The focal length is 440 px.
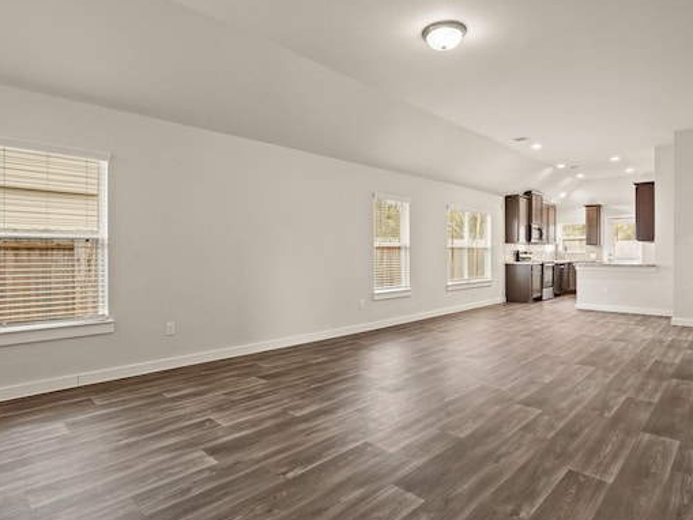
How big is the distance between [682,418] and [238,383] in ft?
11.2

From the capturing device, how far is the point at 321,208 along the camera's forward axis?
19.3 ft

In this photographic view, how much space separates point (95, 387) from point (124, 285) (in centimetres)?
93

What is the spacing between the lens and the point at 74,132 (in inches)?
152

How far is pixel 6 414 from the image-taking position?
3215 millimetres

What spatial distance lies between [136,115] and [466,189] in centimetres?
640

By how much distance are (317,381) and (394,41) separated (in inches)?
119

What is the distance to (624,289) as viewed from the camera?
7.94 meters

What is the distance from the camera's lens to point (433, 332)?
6287 millimetres

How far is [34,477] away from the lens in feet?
7.58

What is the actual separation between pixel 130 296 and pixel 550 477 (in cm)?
375

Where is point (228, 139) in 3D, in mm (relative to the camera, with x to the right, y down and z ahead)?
(-1310, -1335, 4880)

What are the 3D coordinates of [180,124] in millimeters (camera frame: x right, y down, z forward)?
(-1687, -1377, 4491)

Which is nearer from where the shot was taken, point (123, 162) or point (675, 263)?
point (123, 162)

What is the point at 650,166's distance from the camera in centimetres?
928

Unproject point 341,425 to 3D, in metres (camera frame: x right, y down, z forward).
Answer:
(-0.03, 1.11, 2.91)

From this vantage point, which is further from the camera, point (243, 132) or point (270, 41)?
point (243, 132)

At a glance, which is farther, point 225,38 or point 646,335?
point 646,335

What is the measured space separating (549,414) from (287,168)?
13.0 ft

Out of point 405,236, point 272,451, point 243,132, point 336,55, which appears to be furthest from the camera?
point 405,236

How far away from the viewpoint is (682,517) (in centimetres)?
184

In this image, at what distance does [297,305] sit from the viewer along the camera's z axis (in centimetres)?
556

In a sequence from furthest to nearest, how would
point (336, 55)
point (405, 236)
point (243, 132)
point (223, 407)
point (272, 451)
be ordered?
point (405, 236) → point (243, 132) → point (336, 55) → point (223, 407) → point (272, 451)
